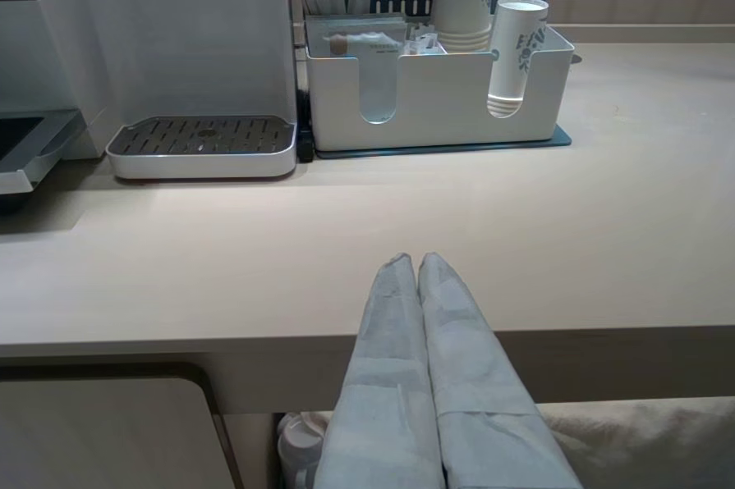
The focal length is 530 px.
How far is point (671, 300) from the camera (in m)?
0.42
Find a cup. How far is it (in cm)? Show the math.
Position in the image: (513, 70)
Edges: (489, 46), (536, 50)
Size in the image = √((536 − 489)² + (50 − 46)²) = 47 px
Actual size ≈ 4.8 cm
Depth = focal length × actual size / size in the image = 530 × 4.8 / 47 = 54.1 cm
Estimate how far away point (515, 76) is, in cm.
56.7
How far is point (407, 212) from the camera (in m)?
0.51
